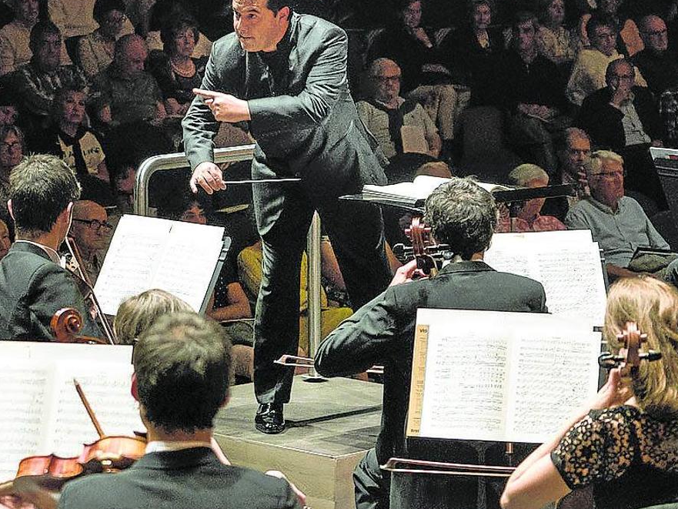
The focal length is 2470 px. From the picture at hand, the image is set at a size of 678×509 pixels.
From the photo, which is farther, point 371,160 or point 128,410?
point 371,160

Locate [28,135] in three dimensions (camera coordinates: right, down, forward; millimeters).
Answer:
(-1820, -700, 14465)

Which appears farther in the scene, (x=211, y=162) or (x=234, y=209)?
(x=234, y=209)

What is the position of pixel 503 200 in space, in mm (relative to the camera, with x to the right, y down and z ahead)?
(583, -191, 8749)

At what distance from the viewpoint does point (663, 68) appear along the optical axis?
19183 mm

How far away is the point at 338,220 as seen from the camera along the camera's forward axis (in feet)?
31.7

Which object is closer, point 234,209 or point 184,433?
point 184,433

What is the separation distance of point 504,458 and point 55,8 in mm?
8431

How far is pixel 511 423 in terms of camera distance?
6545 millimetres

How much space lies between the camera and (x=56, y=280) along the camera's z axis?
7082mm

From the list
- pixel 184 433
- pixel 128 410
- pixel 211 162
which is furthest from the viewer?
pixel 211 162

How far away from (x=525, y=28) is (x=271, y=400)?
30.9 feet

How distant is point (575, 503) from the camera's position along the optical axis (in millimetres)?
8596

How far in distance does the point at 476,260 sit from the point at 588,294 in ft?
4.84

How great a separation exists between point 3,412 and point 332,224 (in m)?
3.70

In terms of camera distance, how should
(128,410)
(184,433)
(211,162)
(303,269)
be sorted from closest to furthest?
1. (184,433)
2. (128,410)
3. (211,162)
4. (303,269)

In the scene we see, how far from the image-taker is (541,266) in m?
8.61

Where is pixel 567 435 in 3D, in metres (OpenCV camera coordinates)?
(0.49, 0.39, 5.34)

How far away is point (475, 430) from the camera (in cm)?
654

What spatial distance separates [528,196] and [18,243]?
2310mm

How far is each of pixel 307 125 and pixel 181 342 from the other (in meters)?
5.04

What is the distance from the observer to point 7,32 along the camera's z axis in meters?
14.4

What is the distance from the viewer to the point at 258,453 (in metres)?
9.26
